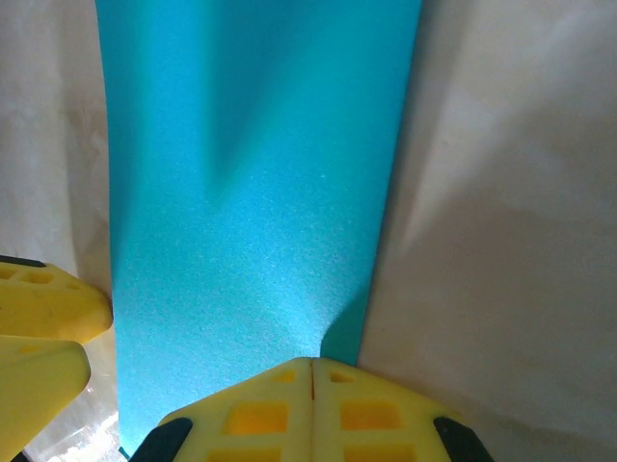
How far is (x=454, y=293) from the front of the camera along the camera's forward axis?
0.069 m

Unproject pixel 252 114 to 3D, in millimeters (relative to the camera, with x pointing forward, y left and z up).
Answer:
(84, 13, 27)

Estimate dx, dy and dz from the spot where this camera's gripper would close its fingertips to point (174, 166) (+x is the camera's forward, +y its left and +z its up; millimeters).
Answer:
(12, 38, 54)

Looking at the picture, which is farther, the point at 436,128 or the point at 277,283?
the point at 277,283

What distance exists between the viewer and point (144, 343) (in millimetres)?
140

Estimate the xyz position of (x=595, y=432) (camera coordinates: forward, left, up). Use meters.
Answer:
(0.061, -0.047, -0.032)

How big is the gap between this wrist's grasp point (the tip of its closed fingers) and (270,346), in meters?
0.014

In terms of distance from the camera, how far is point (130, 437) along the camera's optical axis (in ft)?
0.546

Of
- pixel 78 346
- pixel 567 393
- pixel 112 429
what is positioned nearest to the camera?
pixel 567 393

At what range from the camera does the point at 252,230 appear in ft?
0.307

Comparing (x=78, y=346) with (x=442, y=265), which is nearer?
(x=442, y=265)

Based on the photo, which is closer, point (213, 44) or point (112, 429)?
point (213, 44)

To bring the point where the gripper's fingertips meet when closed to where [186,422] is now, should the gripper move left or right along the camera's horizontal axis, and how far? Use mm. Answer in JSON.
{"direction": "left", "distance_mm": 21}

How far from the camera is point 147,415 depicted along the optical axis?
0.151 m

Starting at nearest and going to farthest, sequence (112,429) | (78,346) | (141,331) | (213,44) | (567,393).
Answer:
(567,393)
(213,44)
(78,346)
(141,331)
(112,429)

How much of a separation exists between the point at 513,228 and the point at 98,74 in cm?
12.4

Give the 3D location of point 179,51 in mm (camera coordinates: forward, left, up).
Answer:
(93, 32, 45)

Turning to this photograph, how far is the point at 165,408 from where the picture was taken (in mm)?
141

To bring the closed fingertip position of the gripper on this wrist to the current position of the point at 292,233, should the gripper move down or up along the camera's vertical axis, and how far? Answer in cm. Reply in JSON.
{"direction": "up", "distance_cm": 3.6}

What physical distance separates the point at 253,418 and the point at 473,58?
74 mm

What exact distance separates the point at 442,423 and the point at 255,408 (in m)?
0.033

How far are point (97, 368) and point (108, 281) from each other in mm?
54

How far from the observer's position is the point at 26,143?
0.161 metres

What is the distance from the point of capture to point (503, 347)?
0.066 metres

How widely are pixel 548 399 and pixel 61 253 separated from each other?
0.184 m

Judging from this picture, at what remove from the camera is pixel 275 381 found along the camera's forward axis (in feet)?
0.255

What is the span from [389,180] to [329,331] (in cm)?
3.8
